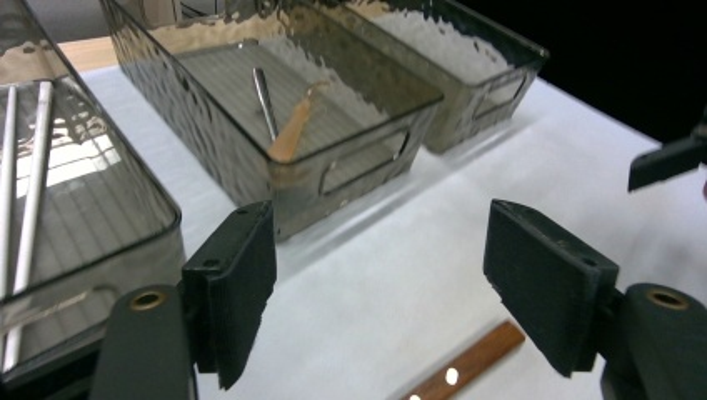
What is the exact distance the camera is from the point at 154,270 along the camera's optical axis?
160 millimetres

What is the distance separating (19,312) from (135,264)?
0.038 m

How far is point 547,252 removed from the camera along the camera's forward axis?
0.247 ft

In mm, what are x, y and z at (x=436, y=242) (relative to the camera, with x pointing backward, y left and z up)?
(-275, -63, -32)

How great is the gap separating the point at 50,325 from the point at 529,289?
0.570 feet

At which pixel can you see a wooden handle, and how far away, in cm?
(466,367), 20.3 cm

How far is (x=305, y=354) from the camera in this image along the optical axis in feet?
0.660

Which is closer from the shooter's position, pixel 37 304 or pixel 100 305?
pixel 37 304

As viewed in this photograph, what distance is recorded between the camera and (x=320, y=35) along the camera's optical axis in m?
0.342

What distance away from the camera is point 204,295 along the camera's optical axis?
0.067 meters

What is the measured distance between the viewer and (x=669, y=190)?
0.385 m

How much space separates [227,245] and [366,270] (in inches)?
6.96

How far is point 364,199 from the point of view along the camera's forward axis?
0.289 metres

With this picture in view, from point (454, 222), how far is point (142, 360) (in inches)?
10.44

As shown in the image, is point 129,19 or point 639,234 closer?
point 129,19

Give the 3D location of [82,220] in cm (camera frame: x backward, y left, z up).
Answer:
(-22.5, 17.0, -1.3)

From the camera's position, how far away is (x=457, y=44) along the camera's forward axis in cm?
44.2

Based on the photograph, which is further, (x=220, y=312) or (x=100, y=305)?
(x=100, y=305)
